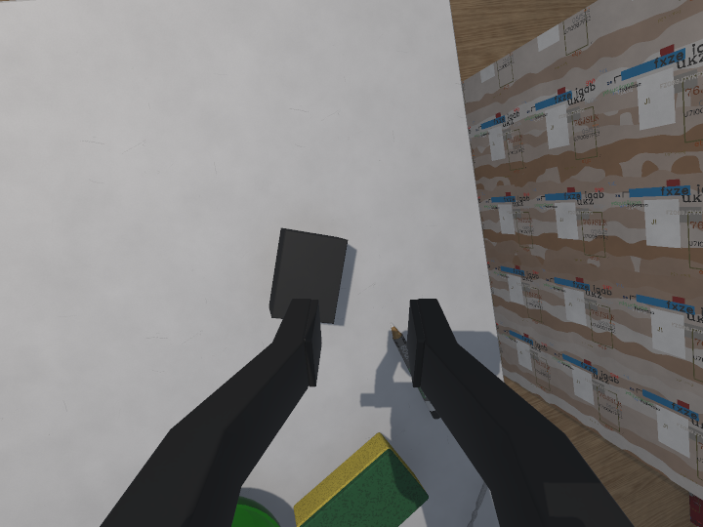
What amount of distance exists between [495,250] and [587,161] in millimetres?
327

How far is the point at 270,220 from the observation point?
33.3cm

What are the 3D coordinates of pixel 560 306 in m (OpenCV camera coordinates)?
(0.418, 0.087, 0.756)

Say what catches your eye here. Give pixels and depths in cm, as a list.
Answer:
- sponge [364, 491]: 35.4 cm
- marker [403, 353]: 37.5 cm
- box [308, 271]: 30.8 cm

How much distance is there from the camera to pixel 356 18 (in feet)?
1.086

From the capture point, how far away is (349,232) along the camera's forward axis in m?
0.354

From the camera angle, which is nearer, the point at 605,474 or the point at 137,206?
the point at 137,206

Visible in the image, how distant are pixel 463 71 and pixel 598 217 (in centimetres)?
68.6

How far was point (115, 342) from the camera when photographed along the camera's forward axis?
0.312 m

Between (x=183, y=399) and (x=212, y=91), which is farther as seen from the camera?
(x=183, y=399)

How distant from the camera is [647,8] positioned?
48.3 centimetres

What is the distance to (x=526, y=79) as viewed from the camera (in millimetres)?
696

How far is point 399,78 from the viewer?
13.70 inches

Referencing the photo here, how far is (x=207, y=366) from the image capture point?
33.5cm

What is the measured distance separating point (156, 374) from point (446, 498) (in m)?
0.336

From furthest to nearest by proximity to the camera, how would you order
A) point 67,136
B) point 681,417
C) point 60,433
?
point 681,417 > point 60,433 > point 67,136

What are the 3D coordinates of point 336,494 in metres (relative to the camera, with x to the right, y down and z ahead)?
(-0.014, 0.214, 0.352)

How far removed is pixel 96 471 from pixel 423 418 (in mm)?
304
